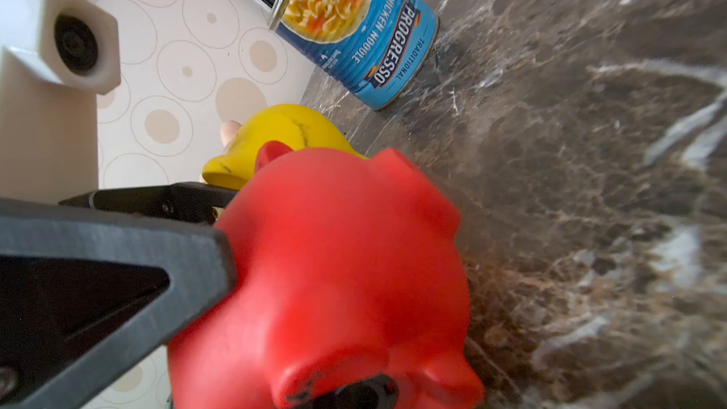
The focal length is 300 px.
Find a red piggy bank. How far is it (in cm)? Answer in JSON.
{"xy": [345, 309], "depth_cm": 7.2}
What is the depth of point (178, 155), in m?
0.58
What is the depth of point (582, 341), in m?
0.09
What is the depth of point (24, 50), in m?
0.10
